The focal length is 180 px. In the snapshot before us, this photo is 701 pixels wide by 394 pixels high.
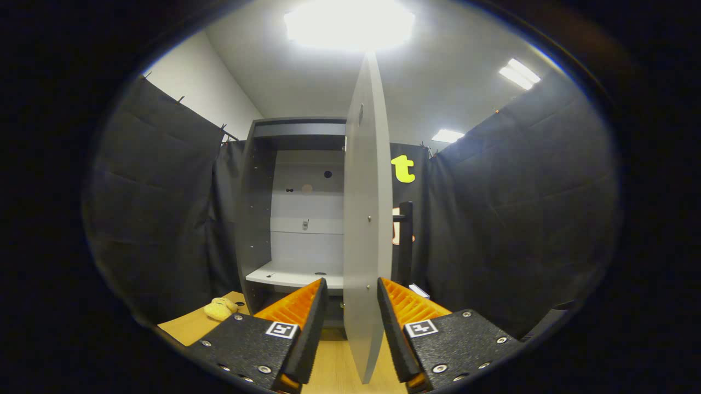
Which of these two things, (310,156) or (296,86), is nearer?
(310,156)

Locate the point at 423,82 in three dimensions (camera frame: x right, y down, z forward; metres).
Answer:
(0.849, -1.715, 1.591)

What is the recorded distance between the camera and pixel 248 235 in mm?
548

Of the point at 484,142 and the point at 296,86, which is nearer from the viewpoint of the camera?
the point at 484,142

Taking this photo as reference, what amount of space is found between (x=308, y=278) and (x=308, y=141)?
0.614 metres

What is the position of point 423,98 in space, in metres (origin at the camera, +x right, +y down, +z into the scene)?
(0.957, -1.688, 1.940)

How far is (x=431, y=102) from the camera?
6.553 feet

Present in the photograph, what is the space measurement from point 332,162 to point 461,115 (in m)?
2.652

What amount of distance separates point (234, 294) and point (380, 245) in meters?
1.093

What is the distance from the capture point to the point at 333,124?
0.616 meters

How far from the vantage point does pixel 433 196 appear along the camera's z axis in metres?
1.362

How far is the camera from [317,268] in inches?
27.31

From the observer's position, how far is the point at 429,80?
1511 mm

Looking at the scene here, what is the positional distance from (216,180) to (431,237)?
5.682 feet

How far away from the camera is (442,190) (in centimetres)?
130.3

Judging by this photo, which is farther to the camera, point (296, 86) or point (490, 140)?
point (296, 86)

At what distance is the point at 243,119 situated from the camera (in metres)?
1.863
